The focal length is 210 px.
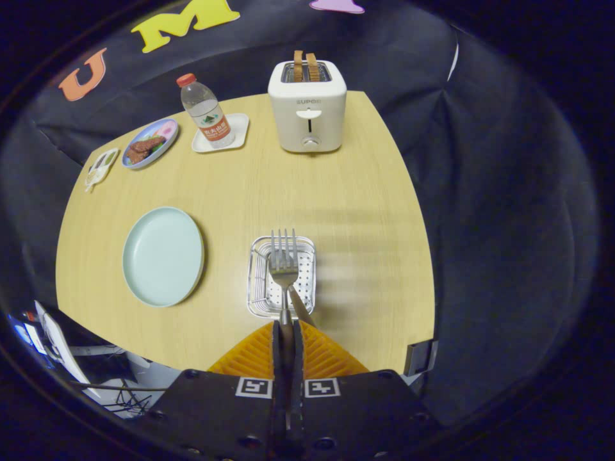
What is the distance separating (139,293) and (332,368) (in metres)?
0.391

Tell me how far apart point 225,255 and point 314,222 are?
0.163 metres

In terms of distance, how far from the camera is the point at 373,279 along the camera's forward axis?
30.5 centimetres

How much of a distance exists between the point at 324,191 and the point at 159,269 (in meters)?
0.354

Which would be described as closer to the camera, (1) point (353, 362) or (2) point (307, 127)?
(1) point (353, 362)

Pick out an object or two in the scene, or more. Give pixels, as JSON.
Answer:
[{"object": "wire cutlery holder", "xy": [305, 285]}]

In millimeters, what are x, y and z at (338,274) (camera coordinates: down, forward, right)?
(77, 309, 48)

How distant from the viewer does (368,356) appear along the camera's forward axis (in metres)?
0.256

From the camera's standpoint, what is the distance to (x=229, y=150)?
1.338ft

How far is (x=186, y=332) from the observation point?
0.272 meters

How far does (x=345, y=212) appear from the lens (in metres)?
0.348

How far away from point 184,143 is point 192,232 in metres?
0.309

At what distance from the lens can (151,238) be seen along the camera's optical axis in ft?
1.072

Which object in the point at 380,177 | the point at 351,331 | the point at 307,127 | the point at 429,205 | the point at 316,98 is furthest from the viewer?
the point at 429,205

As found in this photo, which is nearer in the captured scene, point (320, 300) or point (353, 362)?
point (353, 362)

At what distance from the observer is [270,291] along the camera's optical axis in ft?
0.963

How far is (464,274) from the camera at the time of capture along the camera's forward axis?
390 millimetres

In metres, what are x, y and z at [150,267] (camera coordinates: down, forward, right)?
(0.083, 0.308, -0.303)
